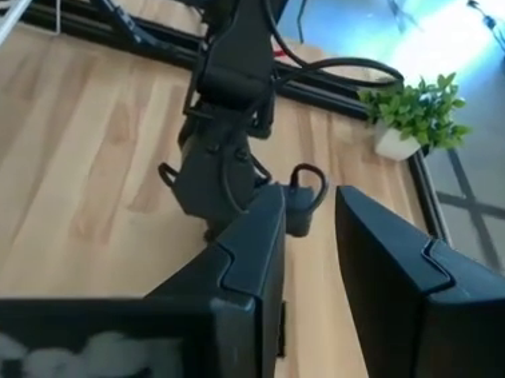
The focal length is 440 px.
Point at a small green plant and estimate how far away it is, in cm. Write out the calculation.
Pixel: (412, 108)
Edges: (409, 86), (420, 144)
Apparent span = √((420 − 409)² + (144 − 86)²) = 59 px
True span ≈ 9.1 cm
Depth = focal length × true span ÷ apparent span = 440 × 9.1 ÷ 59 = 67.9 cm
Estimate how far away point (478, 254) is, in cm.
193.8
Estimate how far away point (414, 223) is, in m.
0.67
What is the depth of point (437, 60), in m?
3.14
